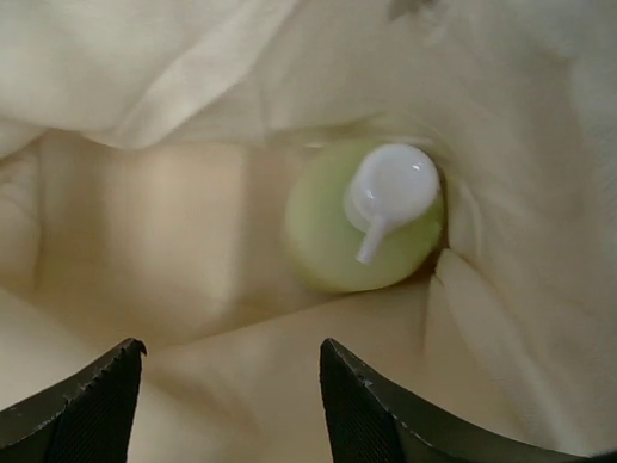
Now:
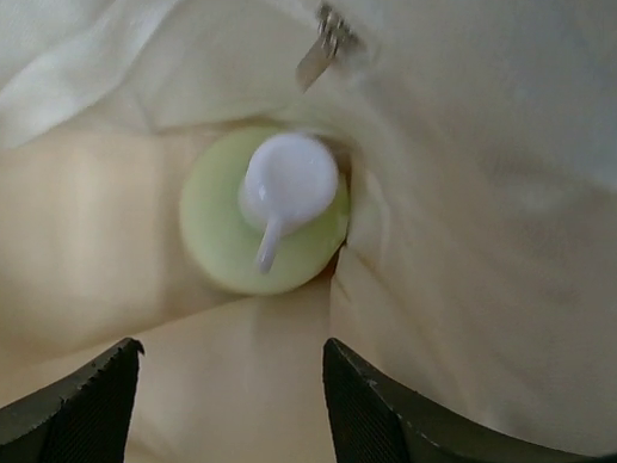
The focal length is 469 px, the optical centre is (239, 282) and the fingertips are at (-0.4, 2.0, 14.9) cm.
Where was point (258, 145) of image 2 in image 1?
[367, 152]
